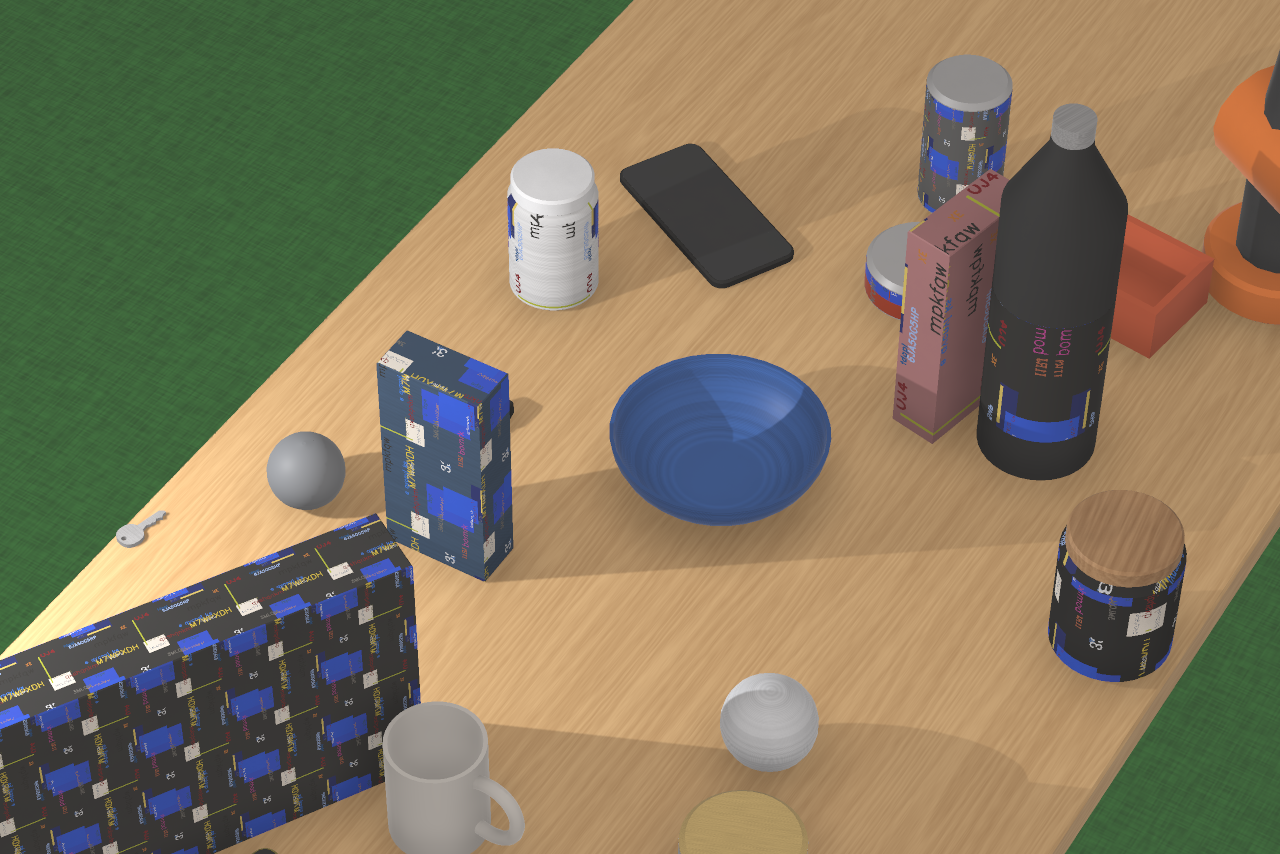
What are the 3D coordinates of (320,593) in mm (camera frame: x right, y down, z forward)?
(-202, 105, 2263)

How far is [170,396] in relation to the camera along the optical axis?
12.398 ft

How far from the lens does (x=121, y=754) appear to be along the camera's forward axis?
88.84 inches

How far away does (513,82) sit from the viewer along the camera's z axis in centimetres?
413.9

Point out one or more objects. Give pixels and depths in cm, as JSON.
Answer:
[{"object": "jar", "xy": [553, 229], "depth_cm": 266.9}, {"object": "key", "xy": [136, 532], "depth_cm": 256.8}]

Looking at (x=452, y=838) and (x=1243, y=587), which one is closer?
(x=452, y=838)

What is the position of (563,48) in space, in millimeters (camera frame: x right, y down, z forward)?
(-89, -443, 4183)

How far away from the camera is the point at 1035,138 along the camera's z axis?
2880mm

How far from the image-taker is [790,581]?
2.544m

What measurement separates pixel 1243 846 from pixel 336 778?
1.263 metres

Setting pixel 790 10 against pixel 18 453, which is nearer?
pixel 790 10

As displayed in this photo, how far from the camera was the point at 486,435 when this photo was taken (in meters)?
2.444

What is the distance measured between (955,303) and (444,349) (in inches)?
14.69

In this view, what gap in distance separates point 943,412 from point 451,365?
0.398 m

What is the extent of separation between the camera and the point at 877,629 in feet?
8.246

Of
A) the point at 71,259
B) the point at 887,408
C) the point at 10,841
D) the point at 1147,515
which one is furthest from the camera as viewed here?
the point at 71,259

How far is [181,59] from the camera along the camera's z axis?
4164 millimetres

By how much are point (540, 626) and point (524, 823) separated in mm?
218
